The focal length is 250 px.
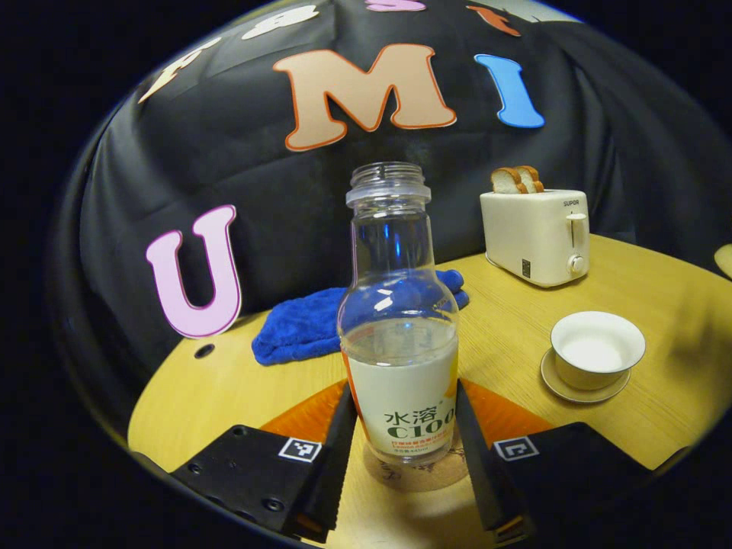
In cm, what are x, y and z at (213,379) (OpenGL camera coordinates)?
(-23.2, -16.7, -27.4)

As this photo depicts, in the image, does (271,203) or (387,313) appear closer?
(387,313)

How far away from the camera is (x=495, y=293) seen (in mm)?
332

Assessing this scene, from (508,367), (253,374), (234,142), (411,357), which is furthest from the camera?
(234,142)

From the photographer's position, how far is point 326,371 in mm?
259

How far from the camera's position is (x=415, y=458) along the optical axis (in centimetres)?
10.1

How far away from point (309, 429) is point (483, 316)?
0.269 metres

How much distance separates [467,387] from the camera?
0.361ft

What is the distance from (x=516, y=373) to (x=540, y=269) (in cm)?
19.2

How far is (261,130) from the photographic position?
0.363 meters

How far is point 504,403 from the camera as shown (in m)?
0.089

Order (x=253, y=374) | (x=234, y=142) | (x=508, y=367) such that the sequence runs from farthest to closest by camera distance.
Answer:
(x=234, y=142) > (x=253, y=374) > (x=508, y=367)

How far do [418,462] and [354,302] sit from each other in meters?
0.118

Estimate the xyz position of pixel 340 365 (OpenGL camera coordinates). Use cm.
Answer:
(-3.3, -11.9, -26.6)

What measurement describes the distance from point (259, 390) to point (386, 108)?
550 mm

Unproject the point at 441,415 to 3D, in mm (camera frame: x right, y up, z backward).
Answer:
(34, -80, -99)

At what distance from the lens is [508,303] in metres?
0.295

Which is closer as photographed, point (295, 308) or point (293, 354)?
point (293, 354)

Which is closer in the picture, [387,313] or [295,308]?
[387,313]

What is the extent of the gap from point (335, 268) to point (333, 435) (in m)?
0.426

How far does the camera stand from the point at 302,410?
10.0 centimetres

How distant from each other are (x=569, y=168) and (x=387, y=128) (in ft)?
1.559

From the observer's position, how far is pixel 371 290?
0.098 metres
